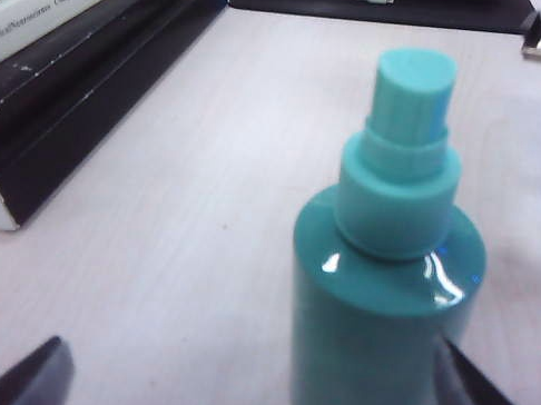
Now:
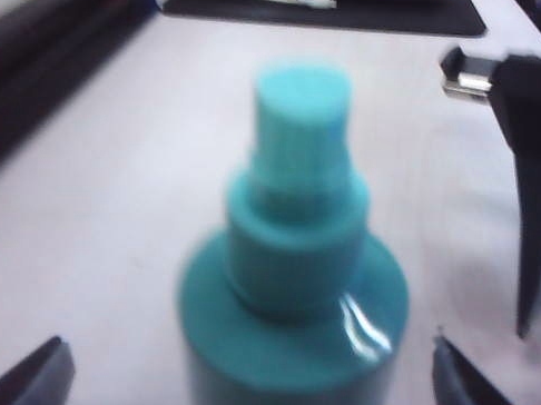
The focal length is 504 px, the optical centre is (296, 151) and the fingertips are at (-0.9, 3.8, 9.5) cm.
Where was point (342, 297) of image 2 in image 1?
[428, 253]
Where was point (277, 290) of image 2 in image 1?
[382, 232]
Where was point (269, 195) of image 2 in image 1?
[383, 153]
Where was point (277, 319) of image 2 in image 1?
[381, 261]
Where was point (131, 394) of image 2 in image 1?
[229, 336]
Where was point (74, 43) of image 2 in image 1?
[157, 31]
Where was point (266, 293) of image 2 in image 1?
[375, 237]
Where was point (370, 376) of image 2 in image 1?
[451, 315]
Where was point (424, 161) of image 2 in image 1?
[482, 150]
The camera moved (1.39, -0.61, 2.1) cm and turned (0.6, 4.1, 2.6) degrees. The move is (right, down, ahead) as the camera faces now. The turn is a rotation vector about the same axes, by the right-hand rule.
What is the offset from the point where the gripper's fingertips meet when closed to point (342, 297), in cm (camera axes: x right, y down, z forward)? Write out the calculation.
Same point in image 1: (428, 253)
Lens distortion: small
Corrected for the turn = (428, 253) rotated by (-0.6, -4.1, -2.6) degrees = (395, 252)
Disparity in x = 395 - 342 = 53 px
Pixels from centre = 395 - 296 = 99 px
Depth = (focal length * move right - pixels from centre * move ahead) / disparity = (504 * 1.39 - 99 * 2.1) / 53 = (700.56 - 207.9) / 53 = 492.66 / 53 = 9.3 cm
Right of the camera = (x - centre x) * depth / focal length = (342 - 296) * 9.3 / 504 = 0.8 cm
Down from the camera = (y - centre y) * depth / focal length = (297 - 151) * 9.3 / 504 = 2.7 cm
From the fingertips = (right, down, depth) - fingertips = (0.8, 2.7, 9.3) - (-0.9, 3.8, 9.5) = (1.7, -1.1, -0.2) cm
Between the fingers? maybe
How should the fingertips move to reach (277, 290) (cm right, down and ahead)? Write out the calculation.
Same point in image 1: (382, 232)
Lens distortion: small
Corrected for the turn = (382, 232) rotated by (-0.6, -4.1, -2.6) degrees = (349, 233)
Disparity in x = 349 - 277 = 72 px
Pixels from centre = 349 - 296 = 53 px
Depth = (focal length * move right - pixels from centre * move ahead) / disparity = (504 * 1.39 - 53 * 2.1) / 72 = (700.56 - 111.3) / 72 = 589.26 / 72 = 8.2 cm
Right of the camera = (x - centre x) * depth / focal length = (277 - 296) * 8.2 / 504 = -0.3 cm
Down from the camera = (y - centre y) * depth / focal length = (290 - 151) * 8.2 / 504 = 2.3 cm
From the fingertips = (right, down, depth) - fingertips = (-0.3, 2.3, 8.2) - (-0.9, 3.8, 9.5) = (0.6, -1.5, -1.3) cm
Between the fingers? no
